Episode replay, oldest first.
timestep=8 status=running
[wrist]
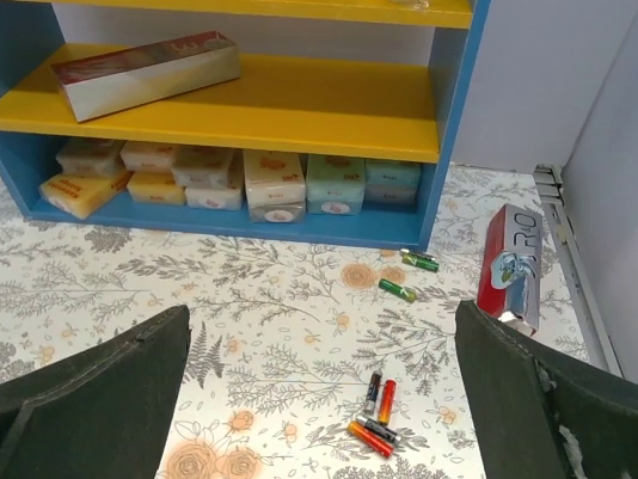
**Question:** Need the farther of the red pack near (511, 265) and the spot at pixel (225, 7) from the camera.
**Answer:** The red pack near (511, 265).

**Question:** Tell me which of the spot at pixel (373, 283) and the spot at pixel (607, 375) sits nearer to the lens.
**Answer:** The spot at pixel (607, 375).

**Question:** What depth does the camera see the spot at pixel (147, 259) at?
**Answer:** Around 55.5 cm.

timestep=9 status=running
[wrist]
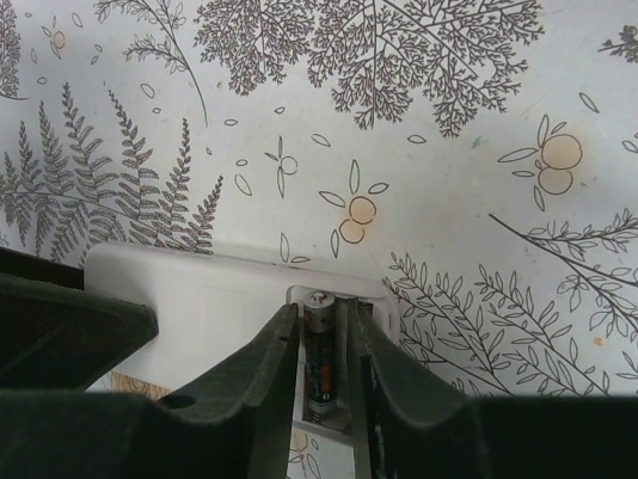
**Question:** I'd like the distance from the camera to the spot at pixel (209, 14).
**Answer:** Around 17.5 cm.

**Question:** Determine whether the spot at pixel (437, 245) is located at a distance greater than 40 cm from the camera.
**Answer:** No.

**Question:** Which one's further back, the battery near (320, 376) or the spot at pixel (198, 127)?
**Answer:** The spot at pixel (198, 127).

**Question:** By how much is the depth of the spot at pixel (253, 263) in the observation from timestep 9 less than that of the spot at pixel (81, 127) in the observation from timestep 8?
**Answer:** 32.5 cm.

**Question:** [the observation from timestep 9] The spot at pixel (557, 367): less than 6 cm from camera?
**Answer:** No.

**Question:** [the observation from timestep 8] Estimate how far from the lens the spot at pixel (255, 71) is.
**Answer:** Around 59.1 cm.

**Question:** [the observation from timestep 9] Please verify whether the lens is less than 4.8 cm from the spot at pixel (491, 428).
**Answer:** Yes.

